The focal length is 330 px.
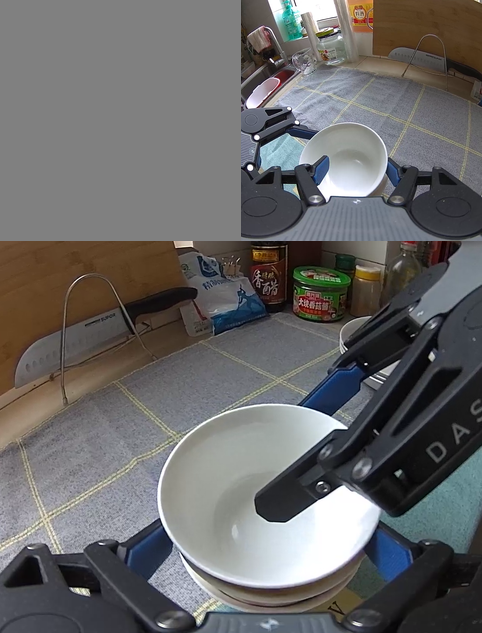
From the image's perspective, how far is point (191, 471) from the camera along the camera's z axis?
171 mm

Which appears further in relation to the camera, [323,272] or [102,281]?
[323,272]

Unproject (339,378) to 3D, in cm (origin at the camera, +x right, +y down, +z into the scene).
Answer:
(5.4, -3.3, 17.5)

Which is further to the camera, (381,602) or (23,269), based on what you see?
(23,269)

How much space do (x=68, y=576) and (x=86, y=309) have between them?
0.40 meters

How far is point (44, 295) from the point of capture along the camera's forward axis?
0.34 metres

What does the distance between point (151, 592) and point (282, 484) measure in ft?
0.22

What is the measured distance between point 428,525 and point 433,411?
21.1 cm

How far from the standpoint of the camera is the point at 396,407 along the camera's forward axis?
0.307 ft

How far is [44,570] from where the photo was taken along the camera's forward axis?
0.243 ft

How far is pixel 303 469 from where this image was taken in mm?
118

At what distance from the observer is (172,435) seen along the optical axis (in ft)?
1.08

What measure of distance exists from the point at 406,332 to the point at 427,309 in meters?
0.03

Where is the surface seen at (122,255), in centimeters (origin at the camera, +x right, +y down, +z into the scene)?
(-17.7, -26.3, 40.0)

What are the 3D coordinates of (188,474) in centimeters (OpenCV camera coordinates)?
(-2.7, 1.9, 16.9)

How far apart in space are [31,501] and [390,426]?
32.0 centimetres

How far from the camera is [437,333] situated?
0.10 meters

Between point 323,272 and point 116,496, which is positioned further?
point 323,272

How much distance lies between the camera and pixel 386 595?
0.208 feet

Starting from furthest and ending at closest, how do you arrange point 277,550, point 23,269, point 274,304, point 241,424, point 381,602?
1. point 274,304
2. point 23,269
3. point 241,424
4. point 277,550
5. point 381,602

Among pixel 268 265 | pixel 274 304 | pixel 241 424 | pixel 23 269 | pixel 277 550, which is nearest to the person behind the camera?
pixel 277 550

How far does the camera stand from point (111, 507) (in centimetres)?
26.6

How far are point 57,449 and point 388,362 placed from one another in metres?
0.33
